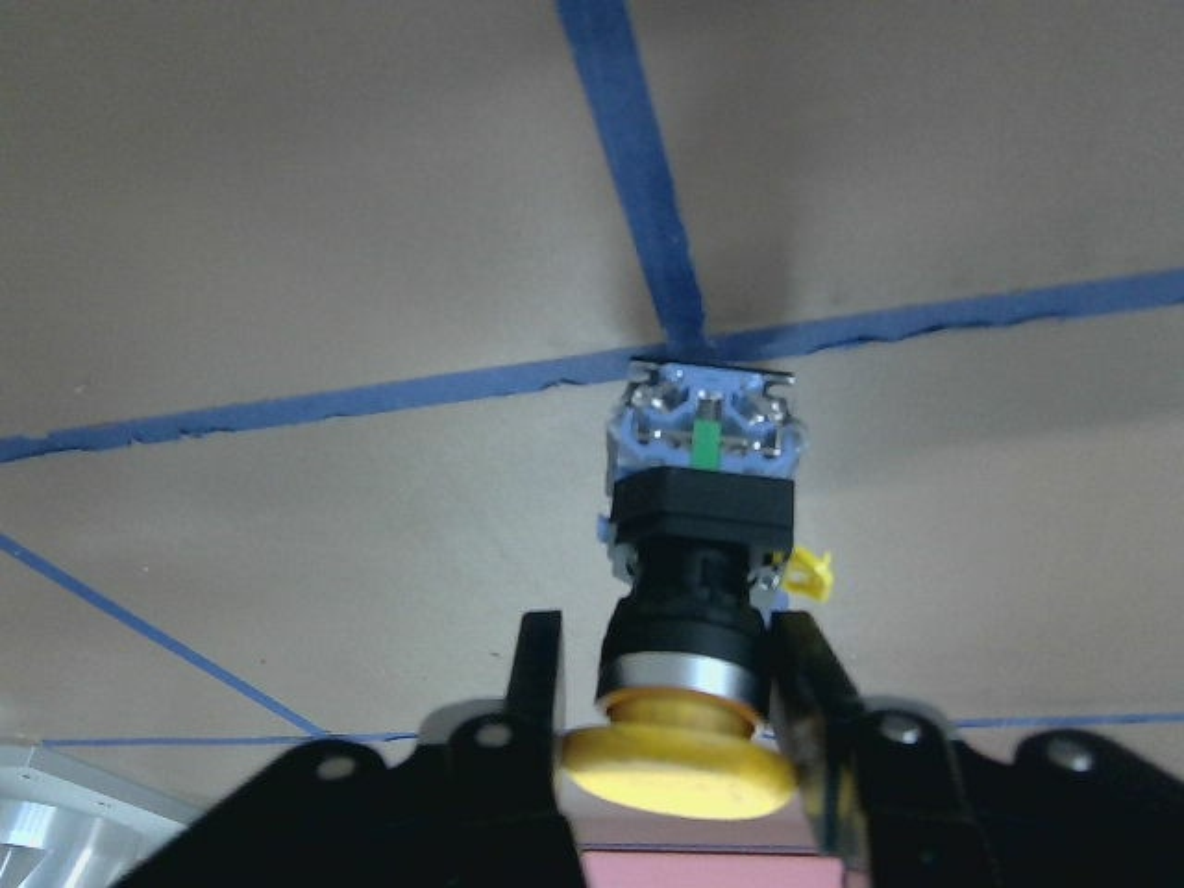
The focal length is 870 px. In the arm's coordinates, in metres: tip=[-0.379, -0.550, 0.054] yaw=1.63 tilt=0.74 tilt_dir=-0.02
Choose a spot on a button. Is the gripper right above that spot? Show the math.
Button: pixel (703, 500)
Where the gripper would land: (669, 651)
Gap right in the picture ≈ 0.004 m
Gap up in the picture ≈ 0.024 m
Picture right, in the arm's axes = (cos(yaw), sin(yaw)) = (cos(1.63), sin(1.63)) = (-0.059, 0.998)
Picture up, in the arm's axes = (-sin(yaw), cos(yaw)) = (-0.998, -0.059)
Move = gap right × picture right + gap up × picture up = 0.004 × (-0.059, 0.998) + 0.024 × (-0.998, -0.059) = (-0.024, 0.003) m
Target = tip + move = (-0.379, -0.550) + (-0.024, 0.003) = (-0.403, -0.547) m
Distance to move = √((-0.024)² + 0.003²) = 0.024 m
Lined up (within 0.02 m)? 0.024 ≥ 0.02, so no
